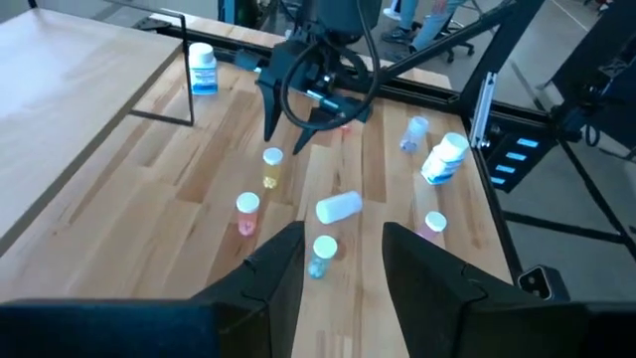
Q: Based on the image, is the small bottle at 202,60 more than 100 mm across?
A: no
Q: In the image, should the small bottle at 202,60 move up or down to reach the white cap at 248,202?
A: down
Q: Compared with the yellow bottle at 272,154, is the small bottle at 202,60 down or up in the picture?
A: up
